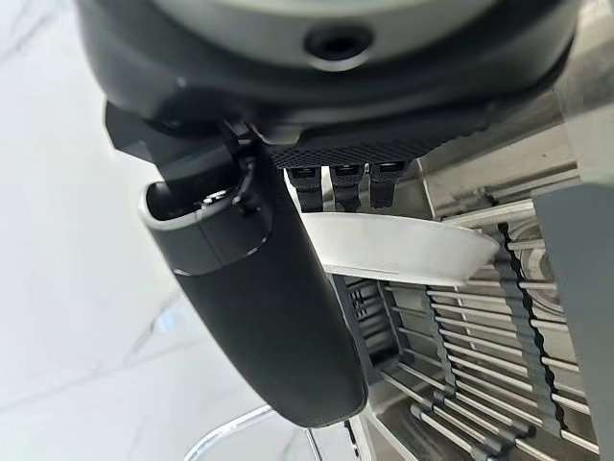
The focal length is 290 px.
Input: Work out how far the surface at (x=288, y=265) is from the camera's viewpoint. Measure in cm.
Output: 6.1
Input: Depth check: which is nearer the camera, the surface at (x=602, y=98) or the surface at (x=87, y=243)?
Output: surface at (x=602, y=98)
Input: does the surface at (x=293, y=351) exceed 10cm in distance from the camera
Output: no
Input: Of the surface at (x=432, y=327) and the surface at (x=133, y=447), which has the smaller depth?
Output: surface at (x=432, y=327)
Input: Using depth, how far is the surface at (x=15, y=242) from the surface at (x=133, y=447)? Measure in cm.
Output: 32.5
